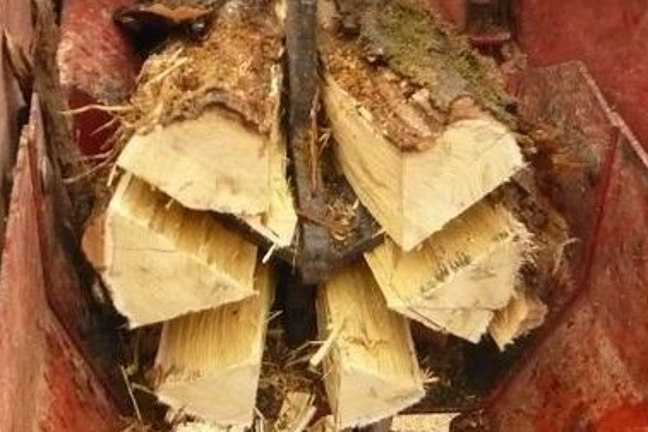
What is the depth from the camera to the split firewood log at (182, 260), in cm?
180.7
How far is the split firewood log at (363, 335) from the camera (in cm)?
191.2
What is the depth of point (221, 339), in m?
1.919
